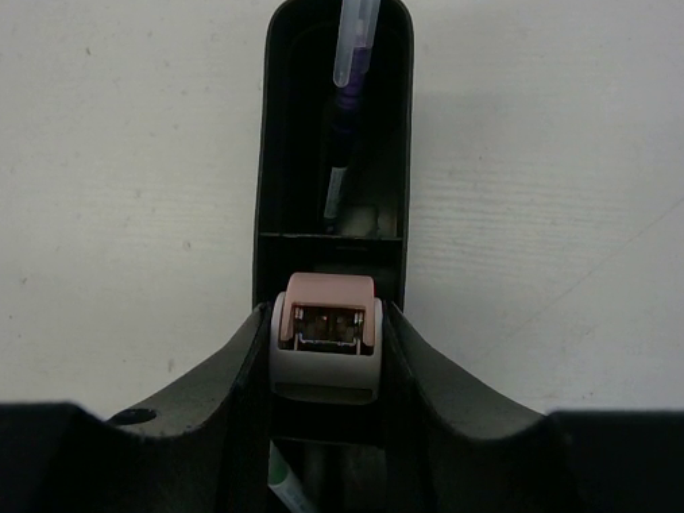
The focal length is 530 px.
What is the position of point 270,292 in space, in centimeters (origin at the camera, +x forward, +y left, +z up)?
(18.5, 2.5, -1.2)

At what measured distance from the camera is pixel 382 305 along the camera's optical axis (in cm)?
13.8

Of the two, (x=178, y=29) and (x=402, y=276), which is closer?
(x=402, y=276)

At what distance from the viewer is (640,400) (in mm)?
256

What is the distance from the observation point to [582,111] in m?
0.263

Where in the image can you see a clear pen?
(352, 29)

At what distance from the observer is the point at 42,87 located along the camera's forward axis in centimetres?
30.3

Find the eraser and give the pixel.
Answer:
(325, 359)

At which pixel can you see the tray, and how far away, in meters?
[273, 150], 0.184 meters

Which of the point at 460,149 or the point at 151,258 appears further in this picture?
the point at 151,258

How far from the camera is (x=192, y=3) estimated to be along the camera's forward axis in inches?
11.50

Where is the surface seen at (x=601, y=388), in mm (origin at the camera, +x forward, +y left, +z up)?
(258, -125, -63)

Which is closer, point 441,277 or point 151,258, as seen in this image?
point 441,277

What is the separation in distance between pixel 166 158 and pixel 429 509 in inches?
10.46

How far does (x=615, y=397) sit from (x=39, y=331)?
1.009 ft

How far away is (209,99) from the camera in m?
0.289

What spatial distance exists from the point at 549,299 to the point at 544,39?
131 mm

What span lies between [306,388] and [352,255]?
63 millimetres

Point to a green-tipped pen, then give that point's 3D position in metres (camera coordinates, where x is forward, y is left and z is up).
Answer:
(292, 497), at (0.194, 0.018, -0.087)

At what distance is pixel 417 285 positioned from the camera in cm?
27.1

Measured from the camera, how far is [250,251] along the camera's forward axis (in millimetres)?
283
